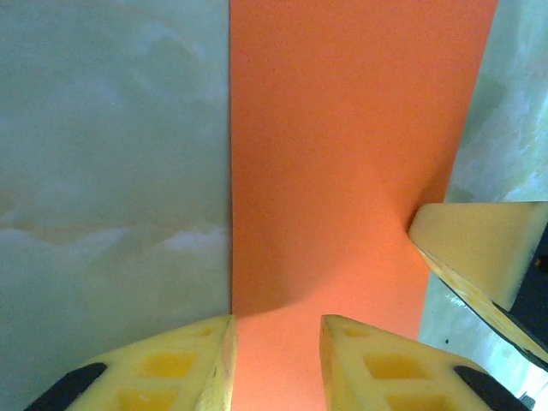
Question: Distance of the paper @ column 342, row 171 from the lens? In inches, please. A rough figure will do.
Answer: 4 inches

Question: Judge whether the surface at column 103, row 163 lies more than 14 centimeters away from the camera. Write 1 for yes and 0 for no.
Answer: 0

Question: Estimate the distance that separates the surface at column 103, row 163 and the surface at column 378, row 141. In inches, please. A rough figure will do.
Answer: 3 inches

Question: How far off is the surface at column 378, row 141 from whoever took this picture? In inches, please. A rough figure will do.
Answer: 4 inches

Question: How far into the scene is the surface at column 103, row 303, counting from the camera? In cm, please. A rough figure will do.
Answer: 7 centimeters

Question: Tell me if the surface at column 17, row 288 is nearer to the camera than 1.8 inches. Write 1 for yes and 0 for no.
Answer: 0

